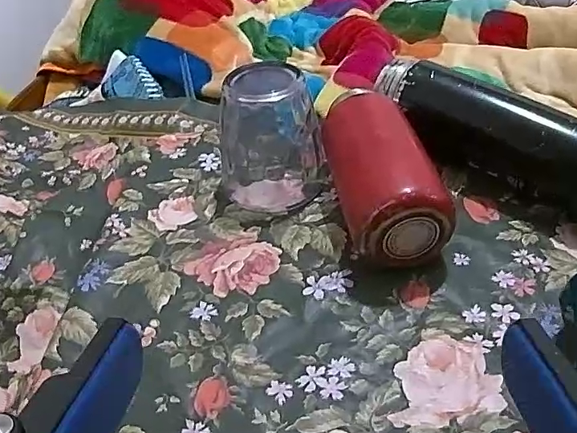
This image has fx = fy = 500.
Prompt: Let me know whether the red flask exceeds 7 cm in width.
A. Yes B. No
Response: B. No

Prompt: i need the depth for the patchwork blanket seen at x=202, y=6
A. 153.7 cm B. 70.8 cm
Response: B. 70.8 cm

